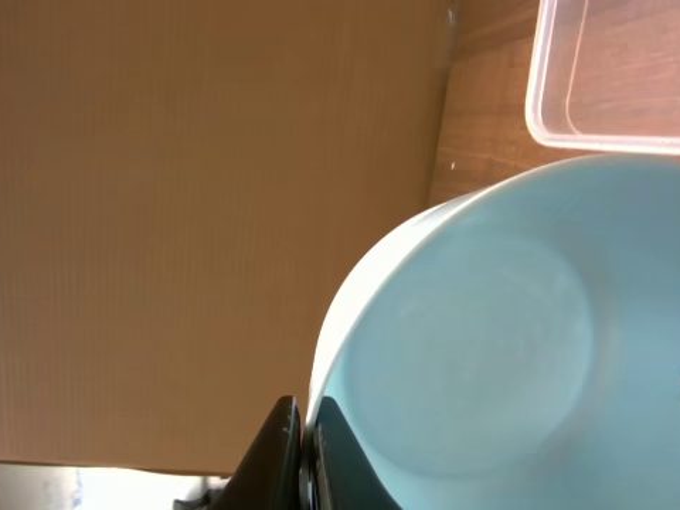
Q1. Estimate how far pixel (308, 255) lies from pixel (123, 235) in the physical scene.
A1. Somewhere around 7.8 in.

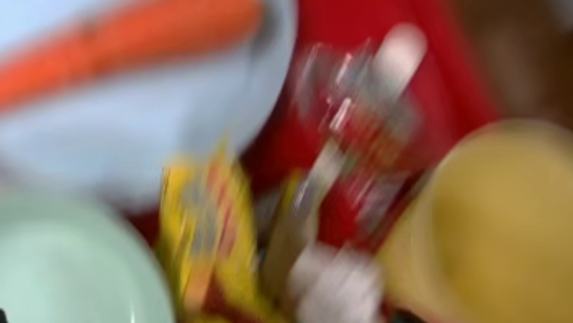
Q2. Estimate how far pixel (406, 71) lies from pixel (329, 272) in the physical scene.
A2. Somewhere around 5.3 in.

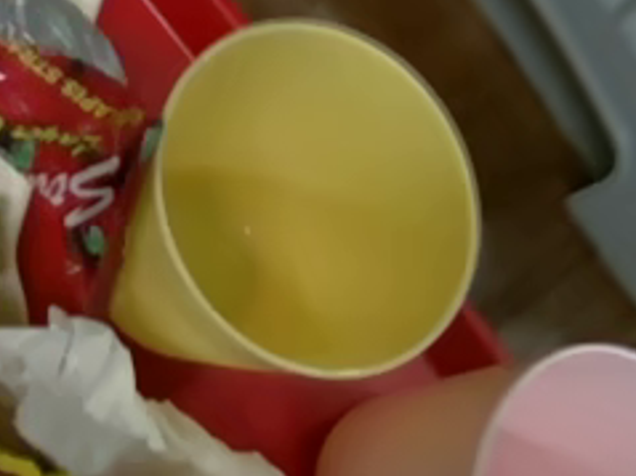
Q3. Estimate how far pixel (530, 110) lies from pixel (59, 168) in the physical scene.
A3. Somewhere around 8.7 in.

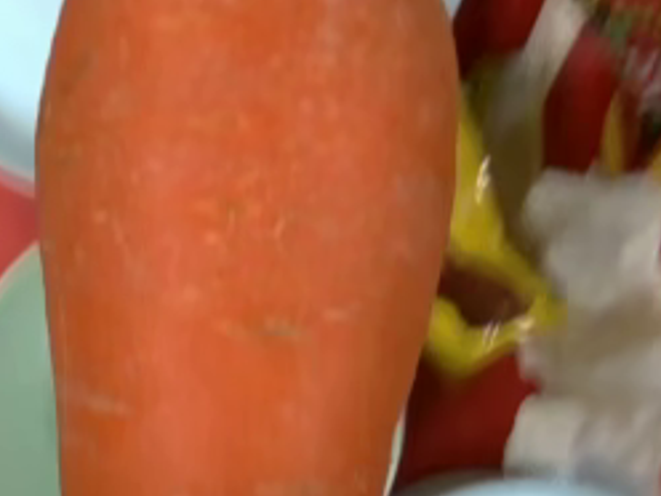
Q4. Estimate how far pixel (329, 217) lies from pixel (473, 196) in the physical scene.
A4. Somewhere around 6.0 in.

